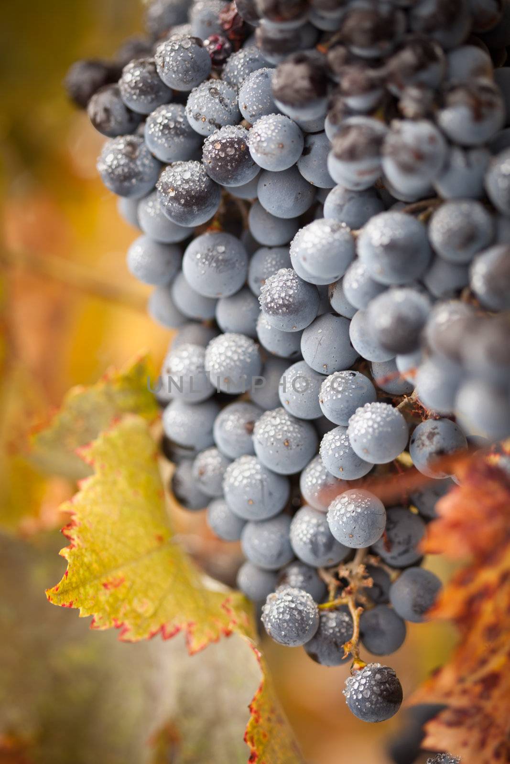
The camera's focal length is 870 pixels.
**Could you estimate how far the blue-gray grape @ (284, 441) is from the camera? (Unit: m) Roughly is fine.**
0.19 m.

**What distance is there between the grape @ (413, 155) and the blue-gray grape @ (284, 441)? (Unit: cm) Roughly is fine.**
7 cm.

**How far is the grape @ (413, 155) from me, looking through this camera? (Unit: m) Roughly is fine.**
0.15 m.

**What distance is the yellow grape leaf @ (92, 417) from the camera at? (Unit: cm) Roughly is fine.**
23 cm.

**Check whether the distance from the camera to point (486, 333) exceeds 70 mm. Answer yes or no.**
Yes.

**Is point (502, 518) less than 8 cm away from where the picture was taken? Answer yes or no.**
No.

